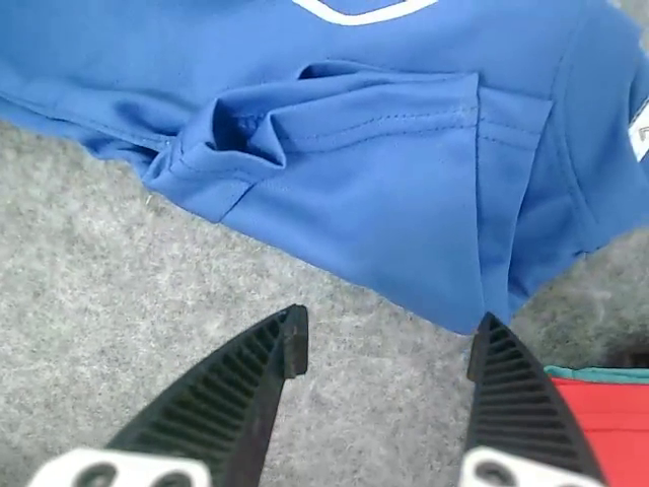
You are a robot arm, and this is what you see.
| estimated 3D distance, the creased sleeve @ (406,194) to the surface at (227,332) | 94mm |
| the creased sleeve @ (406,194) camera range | 172mm |
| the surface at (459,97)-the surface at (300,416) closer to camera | The surface at (459,97) |
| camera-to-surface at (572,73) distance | 171mm |
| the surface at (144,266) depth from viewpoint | 185mm |
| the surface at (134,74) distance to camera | 167mm |
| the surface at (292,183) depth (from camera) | 173mm |
